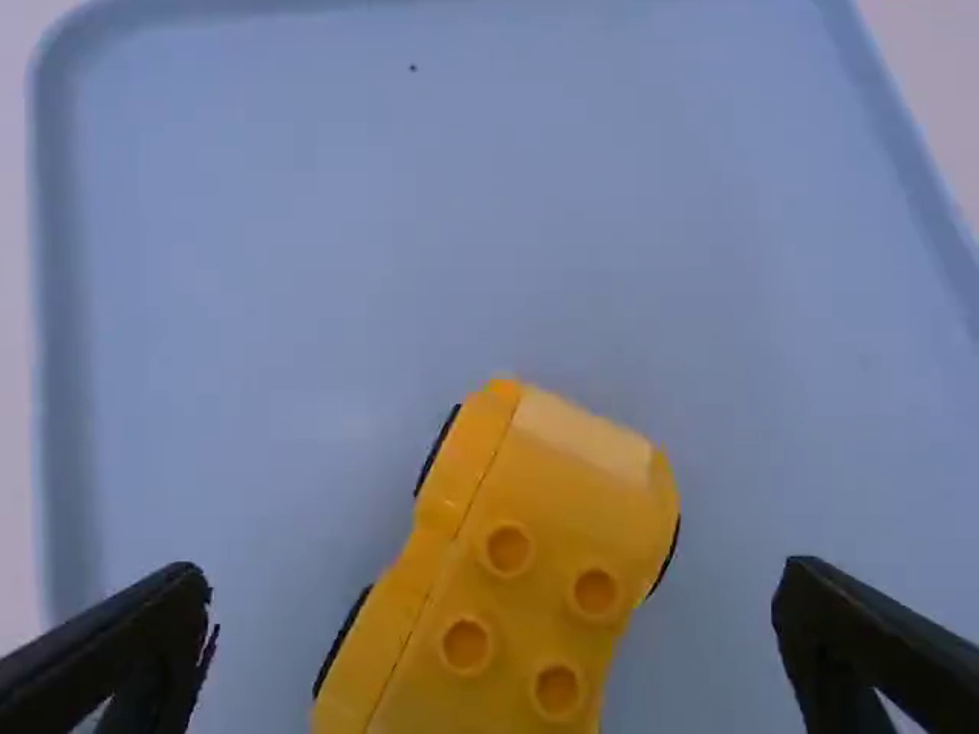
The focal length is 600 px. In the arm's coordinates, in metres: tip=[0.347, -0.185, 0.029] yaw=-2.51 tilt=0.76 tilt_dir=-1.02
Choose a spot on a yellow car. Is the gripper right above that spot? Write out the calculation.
Yellow car: at (528, 613)
Going straight down, the gripper lands at: (488, 588)
Error right in the image ≈ 0.008 m
Error up in the image ≈ -0.005 m
Image right, in the arm's axes = (cos(yaw), sin(yaw)) = (cos(-2.51), sin(-2.51)) = (-0.807, -0.590)
Image up, in the arm's axes = (-sin(yaw), cos(yaw)) = (0.590, -0.807)
Move = error right × image right + error up × image up = 0.008 × (-0.807, -0.590) + (-0.005) × (0.590, -0.807) = (-0.009, -0.001) m
Target = tip + move = (0.347, -0.185) + (-0.009, -0.001) = (0.338, -0.186) m
Length of the move = √((-0.009)² + (-0.001)²) = 0.009 m
Lined up (within 0.02 m)? 0.009 < 0.02, so yes
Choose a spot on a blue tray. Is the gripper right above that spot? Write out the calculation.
Blue tray: at (308, 230)
Going straight down, the gripper lands at: (488, 588)
Error right in the image ≈ -0.052 m
Error up in the image ≈ 0.103 m
Image right, in the arm's axes = (cos(yaw), sin(yaw)) = (cos(-2.51), sin(-2.51)) = (-0.807, -0.590)
Image up, in the arm's axes = (-sin(yaw), cos(yaw)) = (0.590, -0.807)
Move = error right × image right + error up × image up = -0.052 × (-0.807, -0.590) + 0.103 × (0.590, -0.807) = (0.103, -0.052) m
Target = tip + move = (0.347, -0.185) + (0.103, -0.052) = (0.450, -0.237) m
Length of the move = √(0.103² + (-0.052)²) = 0.115 m
Lined up (within 0.02 m)? 0.115 ≥ 0.02, so no
